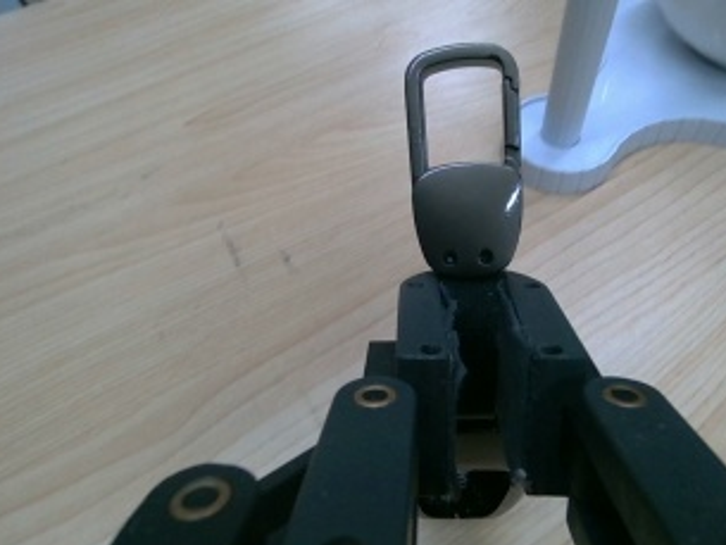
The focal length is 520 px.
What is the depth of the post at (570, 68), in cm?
22.5
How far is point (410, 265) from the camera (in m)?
0.238
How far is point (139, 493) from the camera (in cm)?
18.9
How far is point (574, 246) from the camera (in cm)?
24.1
